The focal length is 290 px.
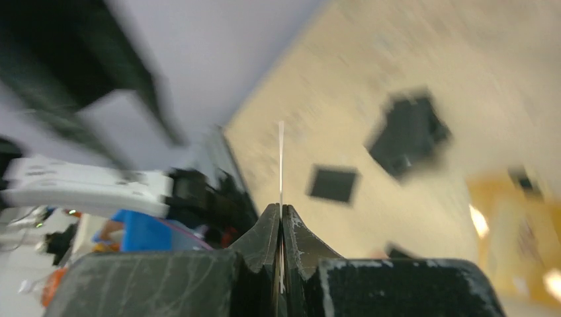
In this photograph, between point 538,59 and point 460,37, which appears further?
point 460,37

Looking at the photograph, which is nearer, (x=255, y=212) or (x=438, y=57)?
(x=438, y=57)

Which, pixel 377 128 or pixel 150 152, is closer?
pixel 377 128

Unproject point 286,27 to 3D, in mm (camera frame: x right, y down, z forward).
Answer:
(1, -317, 670)

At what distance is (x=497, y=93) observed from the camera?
329 mm

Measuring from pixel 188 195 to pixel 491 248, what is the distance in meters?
0.40

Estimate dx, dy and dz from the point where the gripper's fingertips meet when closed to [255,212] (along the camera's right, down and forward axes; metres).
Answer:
(-0.056, 0.069, 0.393)

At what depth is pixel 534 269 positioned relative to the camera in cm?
23.3

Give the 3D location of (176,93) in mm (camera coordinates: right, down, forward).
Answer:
(-257, -162, 671)

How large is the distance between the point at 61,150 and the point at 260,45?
0.51 metres

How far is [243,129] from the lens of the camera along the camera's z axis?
681mm

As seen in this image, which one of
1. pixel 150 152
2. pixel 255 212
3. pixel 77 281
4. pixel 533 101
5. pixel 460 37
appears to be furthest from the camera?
pixel 150 152

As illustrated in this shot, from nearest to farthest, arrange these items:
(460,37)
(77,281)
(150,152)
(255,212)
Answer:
(77,281)
(460,37)
(255,212)
(150,152)

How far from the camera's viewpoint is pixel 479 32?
0.37m

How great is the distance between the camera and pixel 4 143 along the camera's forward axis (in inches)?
14.98

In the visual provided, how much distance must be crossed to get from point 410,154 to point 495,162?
0.281 ft

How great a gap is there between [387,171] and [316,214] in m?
0.13

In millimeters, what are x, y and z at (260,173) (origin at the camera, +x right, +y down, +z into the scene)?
(-51, 22, 574)

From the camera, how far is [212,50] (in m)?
0.64

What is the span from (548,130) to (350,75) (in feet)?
0.95

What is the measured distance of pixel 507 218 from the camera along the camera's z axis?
25.7 cm

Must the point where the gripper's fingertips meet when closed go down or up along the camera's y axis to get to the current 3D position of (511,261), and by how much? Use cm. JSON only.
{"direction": "down", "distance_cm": 5.9}

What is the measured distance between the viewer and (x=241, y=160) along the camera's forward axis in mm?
636

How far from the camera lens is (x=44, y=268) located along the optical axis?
1860mm

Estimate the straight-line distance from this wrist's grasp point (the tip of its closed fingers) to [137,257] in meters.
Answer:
0.12

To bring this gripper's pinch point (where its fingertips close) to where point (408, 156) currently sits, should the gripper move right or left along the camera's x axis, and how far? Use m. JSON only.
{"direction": "right", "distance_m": 0.149}

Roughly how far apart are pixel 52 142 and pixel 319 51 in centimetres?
60.8
